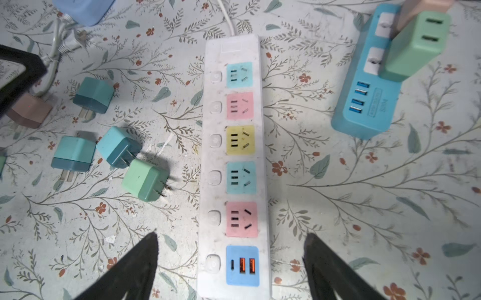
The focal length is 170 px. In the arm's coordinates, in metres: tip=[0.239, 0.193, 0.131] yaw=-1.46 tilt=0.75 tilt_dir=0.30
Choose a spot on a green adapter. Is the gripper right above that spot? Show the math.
Green adapter: at (416, 44)
Spot straight below the gripper: (244, 219)
Offset right in the image ≈ 0.161 m
Offset up in the image ≈ 0.145 m
Image right, in the arm's axes = (cos(yaw), sin(yaw)) = (cos(-1.46), sin(-1.46)) = (0.111, -0.994)
Image up, in the arm's axes = (-sin(yaw), cos(yaw)) = (0.994, 0.111)
Move = offset right × image right + offset up × image up = 0.161 × (0.111, -0.994) + 0.145 × (0.994, 0.111) = (0.162, -0.144) m
Goal = tip + move = (0.239, 0.193) + (0.162, -0.144) = (0.401, 0.049) m
Length of the move = √(0.162² + (-0.144)²) = 0.217 m
Lined up (within 0.02 m)? 0.217 ≥ 0.02, so no
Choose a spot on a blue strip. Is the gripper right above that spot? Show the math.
Blue strip: at (364, 109)
Spot straight below the gripper: (244, 219)
Offset right in the image ≈ 0.138 m
Offset up in the image ≈ 0.110 m
Image right, in the arm's axes = (cos(yaw), sin(yaw)) = (cos(-1.46), sin(-1.46)) = (0.111, -0.994)
Image up, in the arm's axes = (-sin(yaw), cos(yaw)) = (0.994, 0.111)
Move = offset right × image right + offset up × image up = 0.138 × (0.111, -0.994) + 0.110 × (0.994, 0.111) = (0.125, -0.125) m
Goal = tip + move = (0.239, 0.193) + (0.125, -0.125) = (0.364, 0.068) m
Length of the move = √(0.125² + (-0.125)²) = 0.177 m
Lined up (within 0.02 m)? 0.177 ≥ 0.02, so no
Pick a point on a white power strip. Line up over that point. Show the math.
White power strip: at (208, 155)
Spot straight below the gripper: (244, 219)
Offset right in the image ≈ -0.043 m
Offset up in the image ≈ 0.067 m
Image right, in the arm's axes = (cos(yaw), sin(yaw)) = (cos(-1.46), sin(-1.46)) = (0.111, -0.994)
Image up, in the arm's axes = (-sin(yaw), cos(yaw)) = (0.994, 0.111)
Move = offset right × image right + offset up × image up = -0.043 × (0.111, -0.994) + 0.067 × (0.994, 0.111) = (0.062, 0.050) m
Goal = tip + move = (0.239, 0.193) + (0.062, 0.050) = (0.301, 0.243) m
Length of the move = √(0.062² + 0.050²) = 0.080 m
Already lined up (within 0.02 m)? 0.080 ≥ 0.02, so no
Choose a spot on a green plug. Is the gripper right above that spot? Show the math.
Green plug: at (145, 179)
Spot straight below the gripper: (244, 219)
Offset right in the image ≈ -0.125 m
Offset up in the image ≈ 0.043 m
Image right, in the arm's axes = (cos(yaw), sin(yaw)) = (cos(-1.46), sin(-1.46)) = (0.111, -0.994)
Image up, in the arm's axes = (-sin(yaw), cos(yaw)) = (0.994, 0.111)
Move = offset right × image right + offset up × image up = -0.125 × (0.111, -0.994) + 0.043 × (0.994, 0.111) = (0.029, 0.129) m
Goal = tip + move = (0.239, 0.193) + (0.029, 0.129) = (0.268, 0.322) m
Length of the move = √(0.029² + 0.129²) = 0.132 m
Lined up (within 0.02 m)? 0.132 ≥ 0.02, so no
